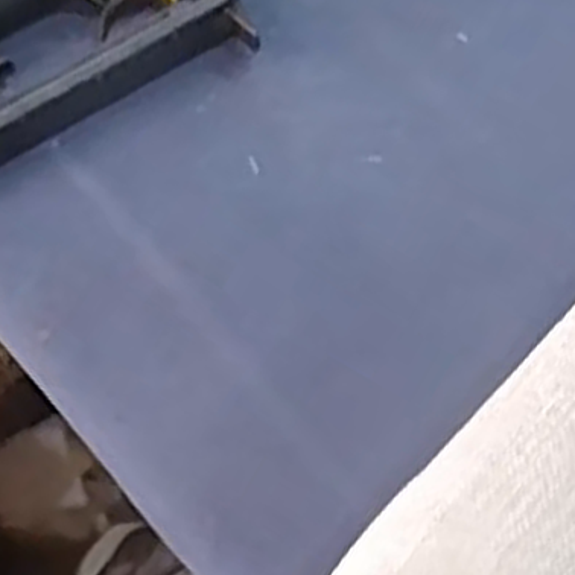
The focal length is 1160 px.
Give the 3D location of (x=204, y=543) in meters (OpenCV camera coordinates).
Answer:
(-0.032, 0.100, 0.451)

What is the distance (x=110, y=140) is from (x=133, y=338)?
0.108 meters

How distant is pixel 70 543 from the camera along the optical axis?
107.3 cm

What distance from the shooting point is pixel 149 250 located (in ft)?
1.687

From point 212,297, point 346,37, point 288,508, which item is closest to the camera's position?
point 288,508

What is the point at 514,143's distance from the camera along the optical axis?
52.9 cm

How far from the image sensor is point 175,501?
0.461m

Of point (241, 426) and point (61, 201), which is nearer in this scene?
point (241, 426)

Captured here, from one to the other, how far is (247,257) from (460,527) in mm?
174

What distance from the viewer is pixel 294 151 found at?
21.00 inches

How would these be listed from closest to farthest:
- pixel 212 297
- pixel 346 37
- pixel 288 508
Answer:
pixel 288 508 < pixel 212 297 < pixel 346 37

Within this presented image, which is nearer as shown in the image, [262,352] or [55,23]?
[262,352]

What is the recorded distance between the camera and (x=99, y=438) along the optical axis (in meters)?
0.478

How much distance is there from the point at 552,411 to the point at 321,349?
115mm

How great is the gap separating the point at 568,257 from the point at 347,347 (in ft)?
0.336

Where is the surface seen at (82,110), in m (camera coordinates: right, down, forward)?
(-0.096, -0.083, 0.544)

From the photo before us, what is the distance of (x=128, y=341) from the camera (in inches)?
19.42

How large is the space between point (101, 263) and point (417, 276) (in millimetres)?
139

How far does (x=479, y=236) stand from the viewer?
1.653 feet

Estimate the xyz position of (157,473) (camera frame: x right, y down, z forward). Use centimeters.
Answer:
(-5.3, 7.5, 46.6)

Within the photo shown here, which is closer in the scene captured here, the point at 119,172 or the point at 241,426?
the point at 241,426

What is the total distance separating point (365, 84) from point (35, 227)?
0.552 ft

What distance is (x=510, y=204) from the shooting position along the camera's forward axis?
512 millimetres
